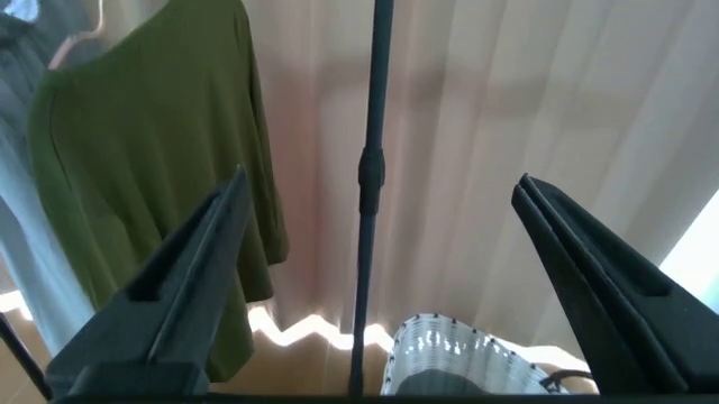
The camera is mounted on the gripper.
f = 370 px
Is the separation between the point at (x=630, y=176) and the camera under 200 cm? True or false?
true
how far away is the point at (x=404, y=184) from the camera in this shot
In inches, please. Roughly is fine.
32 in
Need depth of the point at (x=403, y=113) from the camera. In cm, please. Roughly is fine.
70 cm
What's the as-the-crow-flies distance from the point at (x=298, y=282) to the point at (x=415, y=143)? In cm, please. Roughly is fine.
52 cm
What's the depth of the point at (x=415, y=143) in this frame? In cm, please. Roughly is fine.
74 cm
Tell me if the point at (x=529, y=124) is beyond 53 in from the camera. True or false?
false
